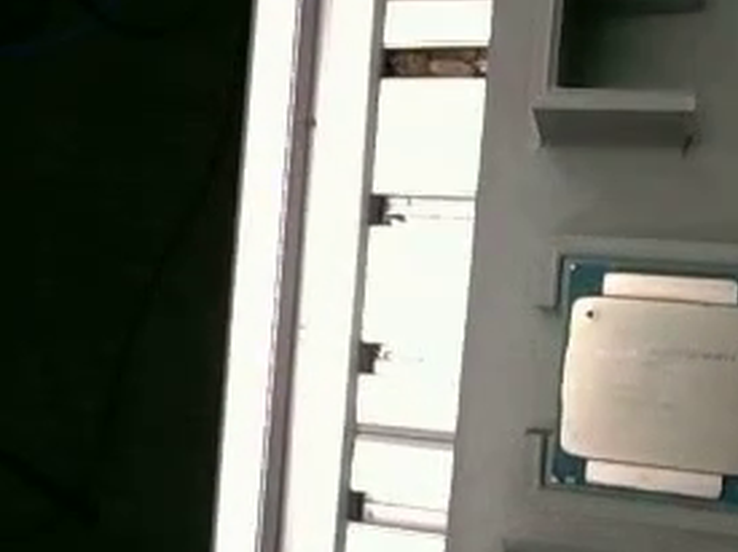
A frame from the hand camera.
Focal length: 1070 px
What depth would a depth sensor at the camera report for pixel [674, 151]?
24.9 cm
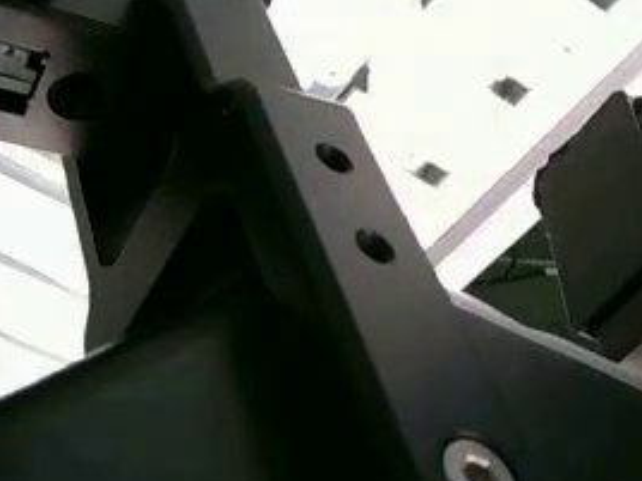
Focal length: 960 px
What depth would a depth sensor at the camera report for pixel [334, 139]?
9.4 cm
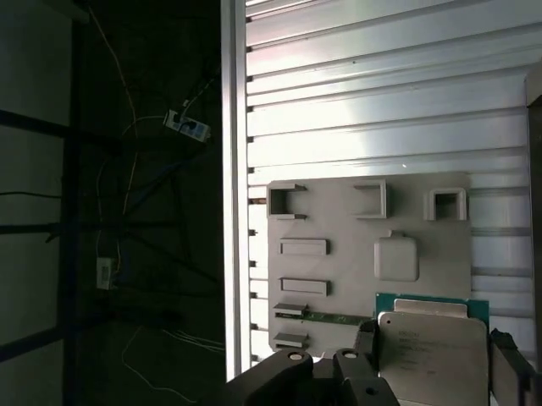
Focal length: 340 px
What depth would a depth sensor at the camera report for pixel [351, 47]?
36.3 cm
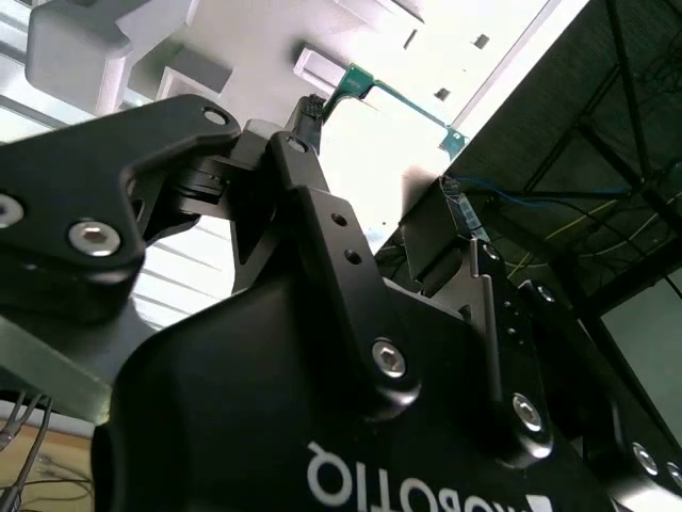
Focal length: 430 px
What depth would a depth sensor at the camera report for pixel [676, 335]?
106.0 cm
